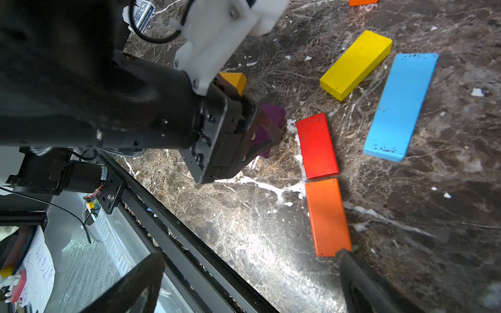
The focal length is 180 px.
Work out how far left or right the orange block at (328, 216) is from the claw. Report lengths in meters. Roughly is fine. My estimate is 0.07 meters right.
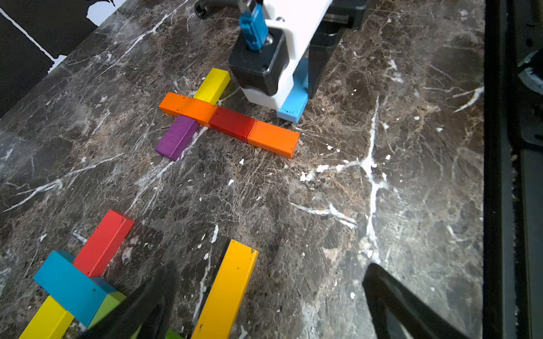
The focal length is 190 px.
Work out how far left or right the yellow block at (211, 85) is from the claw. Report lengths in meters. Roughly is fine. My estimate is 0.08 meters left.
